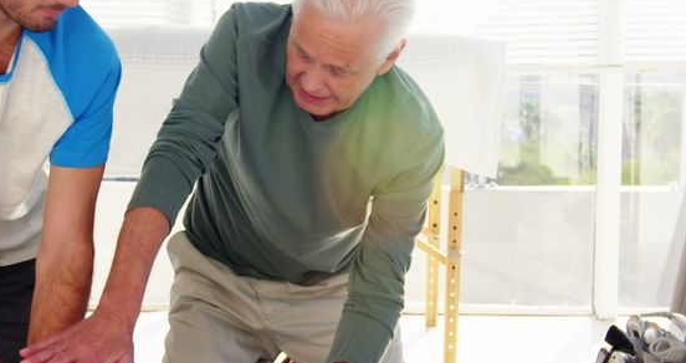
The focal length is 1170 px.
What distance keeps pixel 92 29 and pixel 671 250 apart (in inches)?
111

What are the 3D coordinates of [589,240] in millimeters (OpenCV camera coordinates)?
(898, 215, 4253)

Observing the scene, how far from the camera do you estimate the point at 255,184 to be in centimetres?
216

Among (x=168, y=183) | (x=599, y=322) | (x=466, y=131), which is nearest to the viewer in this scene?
(x=168, y=183)

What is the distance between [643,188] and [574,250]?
0.33 metres

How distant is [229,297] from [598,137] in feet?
7.09

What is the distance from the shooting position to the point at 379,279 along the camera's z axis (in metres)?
1.91

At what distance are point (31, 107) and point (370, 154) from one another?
0.57m

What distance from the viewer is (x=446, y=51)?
3.28 metres

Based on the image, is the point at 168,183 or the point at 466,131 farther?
the point at 466,131

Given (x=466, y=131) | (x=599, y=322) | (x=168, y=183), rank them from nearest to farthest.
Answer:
(x=168, y=183) → (x=466, y=131) → (x=599, y=322)

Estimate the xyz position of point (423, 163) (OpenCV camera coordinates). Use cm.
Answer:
(14, -3, 199)

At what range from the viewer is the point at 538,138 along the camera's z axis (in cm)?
427

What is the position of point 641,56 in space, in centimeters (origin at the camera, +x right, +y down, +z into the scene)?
(104, -43, 408)

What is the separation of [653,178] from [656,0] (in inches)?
25.0

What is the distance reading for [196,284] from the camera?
2.38m

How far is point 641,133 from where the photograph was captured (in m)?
4.19

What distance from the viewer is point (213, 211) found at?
237 cm

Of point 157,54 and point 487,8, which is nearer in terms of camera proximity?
point 157,54

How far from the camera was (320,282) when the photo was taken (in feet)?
7.85

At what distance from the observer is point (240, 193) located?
224 centimetres

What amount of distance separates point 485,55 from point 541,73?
38.2 inches
